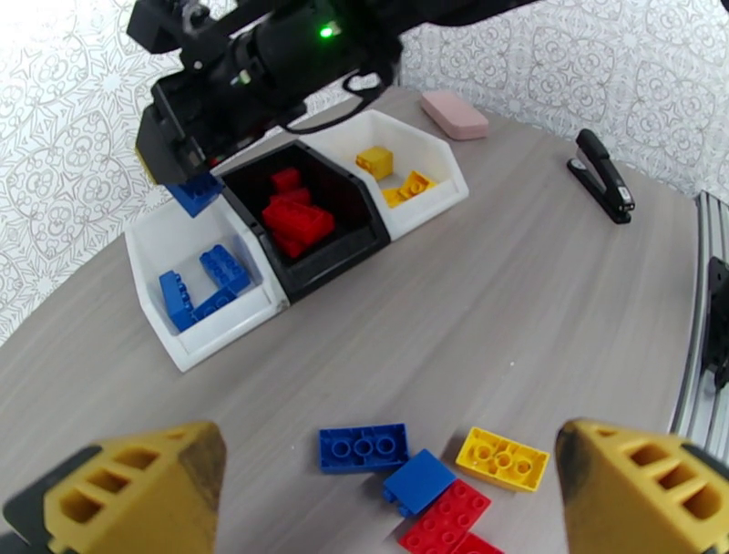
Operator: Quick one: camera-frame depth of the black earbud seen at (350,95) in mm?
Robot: I can't spot any black earbud.
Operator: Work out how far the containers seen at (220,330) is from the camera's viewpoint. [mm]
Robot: 303 millimeters.
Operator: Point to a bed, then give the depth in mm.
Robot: There isn't a bed in this view.
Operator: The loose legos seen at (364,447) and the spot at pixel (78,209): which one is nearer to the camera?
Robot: The loose legos seen at (364,447).
